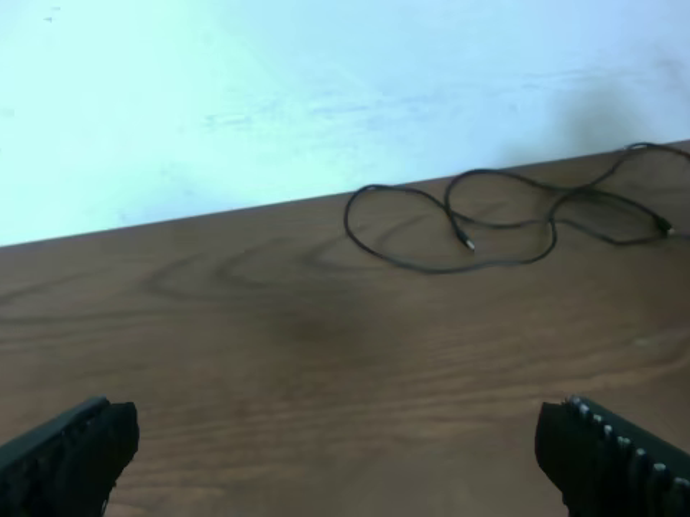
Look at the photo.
How far into the scene is pixel (536, 405), counting from the camera, in mm?
From the lens, pixel (536, 405) is about 498 mm away.
Pixel (548, 72) from pixel (150, 79), distance, in mm?
Pixel (150, 79) lies at a distance from pixel (548, 72) of about 475 mm.
Based on this photo, what's the distance between pixel (499, 287) and pixel (452, 122), in mm?
distance from pixel (499, 287) to pixel (452, 122) is roughly 225 mm
Which one is more in the foreground, pixel (499, 287) or pixel (150, 79)?
Between pixel (499, 287) and pixel (150, 79), the one that comes first in depth is pixel (150, 79).
Pixel (452, 122) — depth, in mm?
Pixel (452, 122) sits 619 mm from the camera.
Depth reading at pixel (548, 72), in mm?
From the look of it, pixel (548, 72) is 592 mm from the camera.
is the camera less than 260 mm away from pixel (311, 266)
Write 1 for yes and 0 for no.
0
